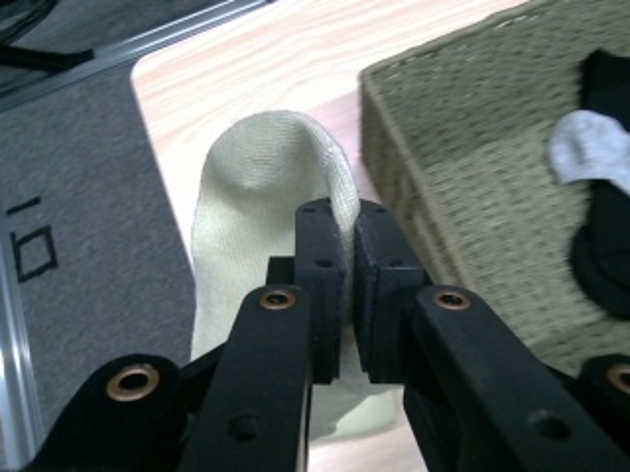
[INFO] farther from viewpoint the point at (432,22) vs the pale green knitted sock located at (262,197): the point at (432,22)
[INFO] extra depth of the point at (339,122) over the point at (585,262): 64mm
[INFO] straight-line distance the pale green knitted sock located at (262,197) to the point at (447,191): 260mm
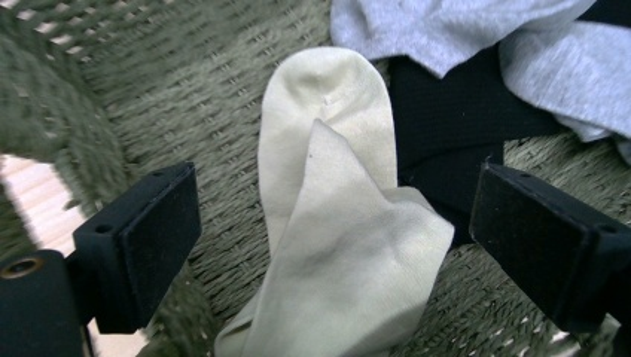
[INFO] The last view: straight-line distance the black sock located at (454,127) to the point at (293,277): 120mm
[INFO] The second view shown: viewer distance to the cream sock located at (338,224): 139mm
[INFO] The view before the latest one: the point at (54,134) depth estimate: 1155mm
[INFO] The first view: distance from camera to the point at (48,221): 1090mm
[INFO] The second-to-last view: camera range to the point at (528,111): 386mm
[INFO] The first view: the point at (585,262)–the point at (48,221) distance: 1176mm
